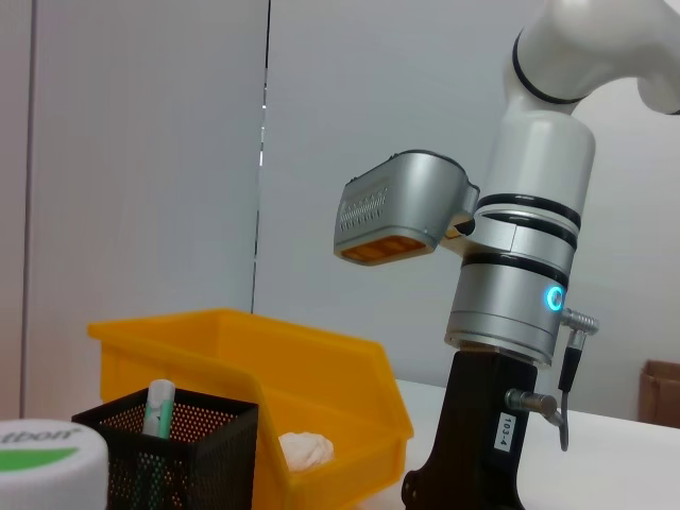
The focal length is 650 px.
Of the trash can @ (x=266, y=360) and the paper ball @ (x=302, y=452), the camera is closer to the paper ball.
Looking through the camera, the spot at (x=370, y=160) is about 0.894 m away.
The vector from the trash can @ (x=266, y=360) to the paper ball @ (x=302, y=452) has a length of 0.108 m.
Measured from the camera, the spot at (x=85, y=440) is 0.128 m away.
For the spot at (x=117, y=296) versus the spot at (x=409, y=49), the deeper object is the spot at (x=409, y=49).
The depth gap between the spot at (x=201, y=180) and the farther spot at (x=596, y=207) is 1.449 m.
